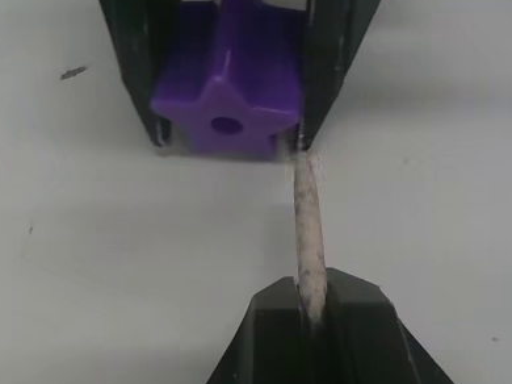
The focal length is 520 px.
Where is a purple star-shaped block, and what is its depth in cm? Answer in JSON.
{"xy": [227, 87], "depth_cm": 10.7}
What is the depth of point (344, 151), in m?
0.128
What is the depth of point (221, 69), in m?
0.106
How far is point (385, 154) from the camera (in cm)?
12.7
